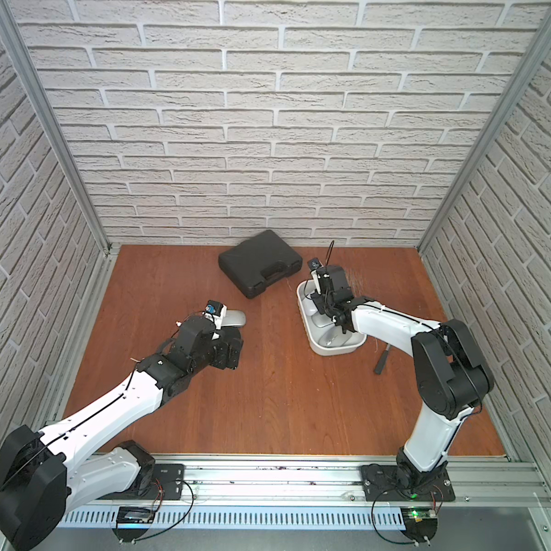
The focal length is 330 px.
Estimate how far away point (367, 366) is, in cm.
94.0
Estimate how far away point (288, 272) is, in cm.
111.5
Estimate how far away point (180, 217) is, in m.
1.18
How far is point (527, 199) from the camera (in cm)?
80.0
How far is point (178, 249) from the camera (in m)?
1.23
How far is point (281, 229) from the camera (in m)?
1.22
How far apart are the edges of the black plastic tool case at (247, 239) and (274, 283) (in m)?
0.20
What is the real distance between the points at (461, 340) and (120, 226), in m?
1.09
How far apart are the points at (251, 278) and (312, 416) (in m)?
0.45
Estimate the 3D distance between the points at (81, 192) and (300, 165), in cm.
69.5
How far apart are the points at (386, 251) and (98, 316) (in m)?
1.02
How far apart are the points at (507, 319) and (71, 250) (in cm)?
125.5
